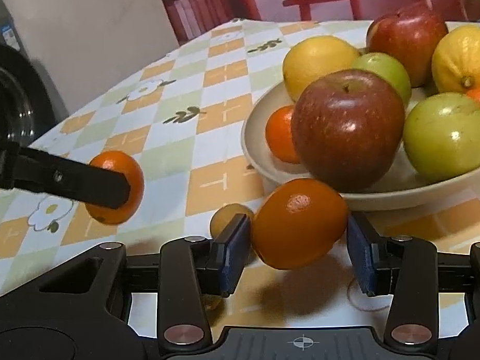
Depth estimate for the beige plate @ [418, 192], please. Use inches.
About 6.6 in.
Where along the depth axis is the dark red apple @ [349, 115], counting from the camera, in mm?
I'd say 186 mm.
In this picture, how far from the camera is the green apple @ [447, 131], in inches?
It's about 6.7 in away.
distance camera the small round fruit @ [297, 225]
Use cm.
13.6 cm from the camera.
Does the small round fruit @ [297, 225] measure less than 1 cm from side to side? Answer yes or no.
No
